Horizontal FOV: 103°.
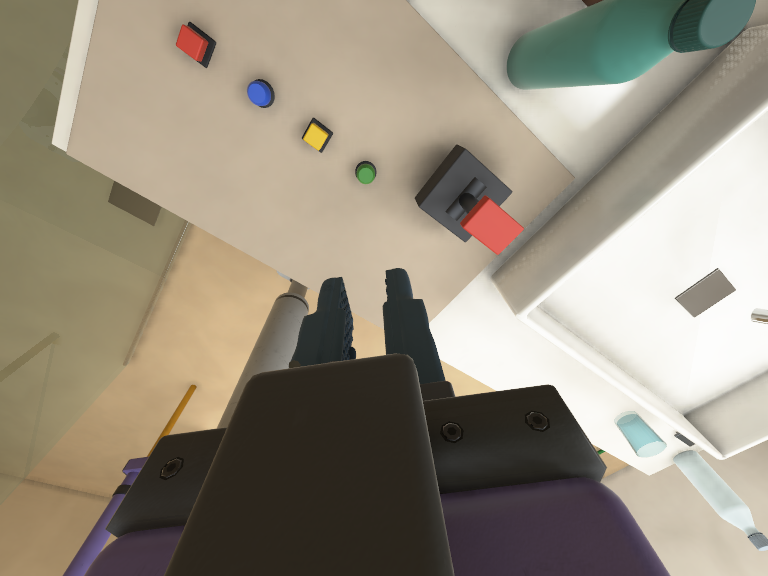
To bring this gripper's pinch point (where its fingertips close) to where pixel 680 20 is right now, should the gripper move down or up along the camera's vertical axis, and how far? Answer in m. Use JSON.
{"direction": "up", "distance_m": 0.166}

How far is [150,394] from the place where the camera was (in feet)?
6.155

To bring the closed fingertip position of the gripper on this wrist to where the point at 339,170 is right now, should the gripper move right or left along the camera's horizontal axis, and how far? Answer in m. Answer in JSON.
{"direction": "left", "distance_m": 0.056}

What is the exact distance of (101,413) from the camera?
1.945 m

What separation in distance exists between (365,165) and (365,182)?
2.2 cm

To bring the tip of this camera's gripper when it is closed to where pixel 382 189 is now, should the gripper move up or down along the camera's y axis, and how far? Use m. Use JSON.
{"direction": "up", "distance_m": 0.151}

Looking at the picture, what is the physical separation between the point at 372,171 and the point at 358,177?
0.069 ft

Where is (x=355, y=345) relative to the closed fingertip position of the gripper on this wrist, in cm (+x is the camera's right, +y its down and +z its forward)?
(-15.5, 32.4, 158.7)

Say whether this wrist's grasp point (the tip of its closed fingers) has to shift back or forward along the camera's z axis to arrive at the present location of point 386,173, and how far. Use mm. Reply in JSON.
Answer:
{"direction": "forward", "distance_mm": 287}

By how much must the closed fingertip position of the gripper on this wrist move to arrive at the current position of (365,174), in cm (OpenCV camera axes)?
(-1.8, -16.1, 26.5)

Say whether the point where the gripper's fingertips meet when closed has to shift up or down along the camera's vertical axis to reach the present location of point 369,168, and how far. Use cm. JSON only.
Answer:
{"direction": "up", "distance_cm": 16.8}

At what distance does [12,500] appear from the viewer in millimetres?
2175

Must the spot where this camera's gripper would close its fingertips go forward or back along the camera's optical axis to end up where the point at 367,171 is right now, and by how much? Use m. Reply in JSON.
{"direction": "forward", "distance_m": 0.263}

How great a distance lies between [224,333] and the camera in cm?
165.6

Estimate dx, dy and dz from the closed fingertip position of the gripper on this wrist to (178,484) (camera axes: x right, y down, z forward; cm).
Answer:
(-3.4, 3.6, -9.5)

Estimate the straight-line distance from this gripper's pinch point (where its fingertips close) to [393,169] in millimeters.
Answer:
335

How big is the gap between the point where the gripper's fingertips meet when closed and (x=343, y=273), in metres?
0.376

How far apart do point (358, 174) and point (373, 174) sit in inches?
0.82

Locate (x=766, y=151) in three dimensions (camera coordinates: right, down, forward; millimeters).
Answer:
(557, -199, 446)

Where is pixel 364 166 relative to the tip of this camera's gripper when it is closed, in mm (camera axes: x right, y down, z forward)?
(-19, -171, 262)
